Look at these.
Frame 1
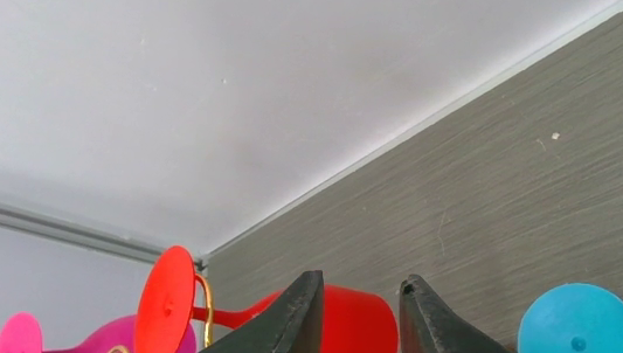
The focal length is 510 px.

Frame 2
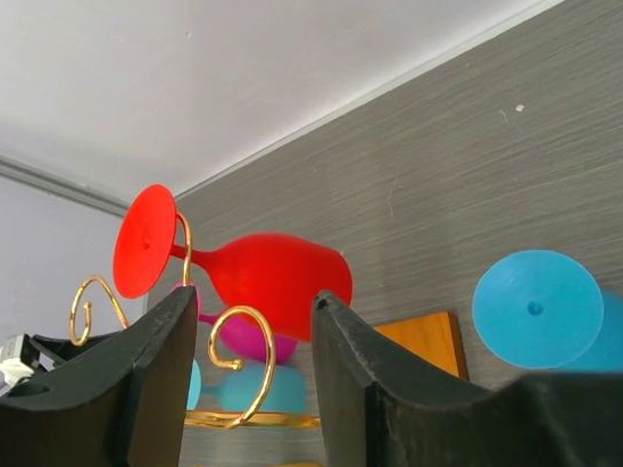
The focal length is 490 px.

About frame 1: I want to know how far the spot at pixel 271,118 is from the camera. 70.5 cm, roughly.
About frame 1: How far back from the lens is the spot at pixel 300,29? I'd say 58.4 cm.
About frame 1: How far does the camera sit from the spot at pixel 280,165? Close to 79.3 cm.
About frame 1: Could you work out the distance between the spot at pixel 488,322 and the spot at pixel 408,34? It comes to 33.3 cm.
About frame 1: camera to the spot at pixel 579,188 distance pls I'd say 48.2 cm.
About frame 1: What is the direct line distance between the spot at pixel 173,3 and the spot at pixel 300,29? 13.4 cm or so.
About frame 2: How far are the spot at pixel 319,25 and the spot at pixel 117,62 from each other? About 27.3 cm.
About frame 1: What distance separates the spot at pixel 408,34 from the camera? I'd estimate 58.5 cm.
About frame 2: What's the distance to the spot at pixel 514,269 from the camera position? 33.5 cm.
